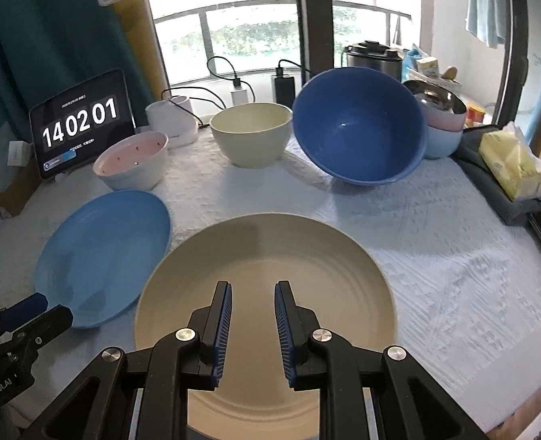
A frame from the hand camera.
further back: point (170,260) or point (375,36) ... point (375,36)
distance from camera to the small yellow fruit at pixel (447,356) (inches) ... not in the image
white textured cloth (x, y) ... (436,250)
